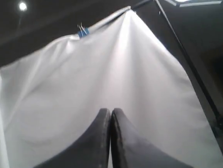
Taking depth into account, the point at (144, 96) and the point at (145, 111) are 6.2 cm apart.
The range from the camera to the point at (10, 119) is 90.1 cm.
The distance of the white cloth near (131, 71) from the point at (141, 93) is about 11.4 cm.
The camera sees the point at (144, 96) at a depth of 76.8 cm.
In camera coordinates, the point at (141, 93) has a depth of 77.6 cm.
From the viewpoint of this photo, the white cloth near (131, 71) is 83.2 cm away.
